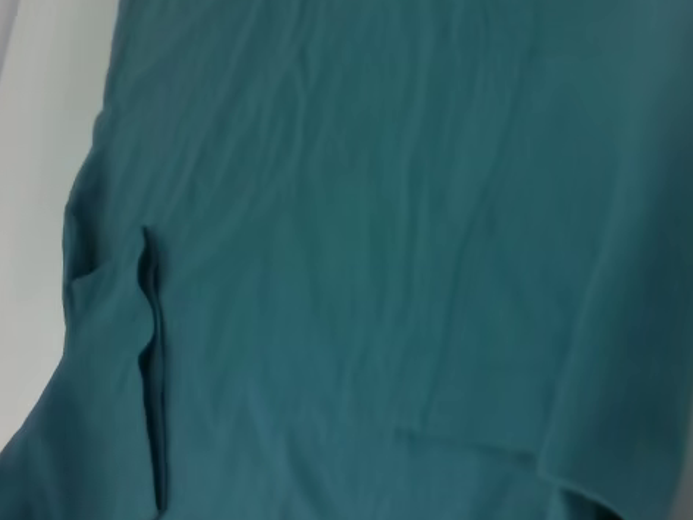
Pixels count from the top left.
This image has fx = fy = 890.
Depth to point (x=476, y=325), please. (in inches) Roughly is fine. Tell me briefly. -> The depth of point (x=476, y=325) is 12 in.
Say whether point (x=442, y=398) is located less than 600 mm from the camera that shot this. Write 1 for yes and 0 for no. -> 1
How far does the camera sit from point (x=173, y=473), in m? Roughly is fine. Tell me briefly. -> Point (x=173, y=473) appears at a camera distance of 0.42 m.
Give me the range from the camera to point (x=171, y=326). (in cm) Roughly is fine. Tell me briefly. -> From where the picture was taken, point (x=171, y=326) is about 48 cm away.
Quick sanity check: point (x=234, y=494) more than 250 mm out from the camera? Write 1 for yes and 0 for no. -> 1
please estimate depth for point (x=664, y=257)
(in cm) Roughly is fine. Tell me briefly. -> Seen from the camera, point (x=664, y=257) lies at a depth of 25 cm.
